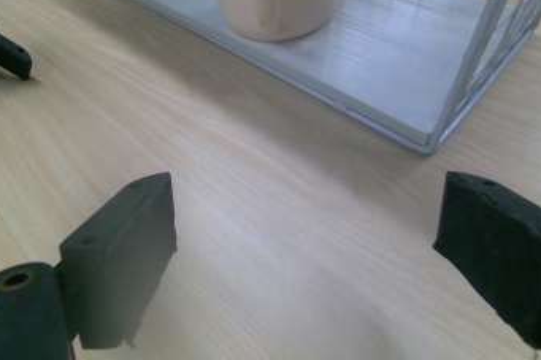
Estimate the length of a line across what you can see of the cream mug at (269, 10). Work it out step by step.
Real size ~ 7.6 cm
Opposite edges: (222, 10), (332, 10)
Size in the image = 332 - 222 = 110 px
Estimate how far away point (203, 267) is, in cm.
15.9
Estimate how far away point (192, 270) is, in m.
0.159
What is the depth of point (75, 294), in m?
0.066
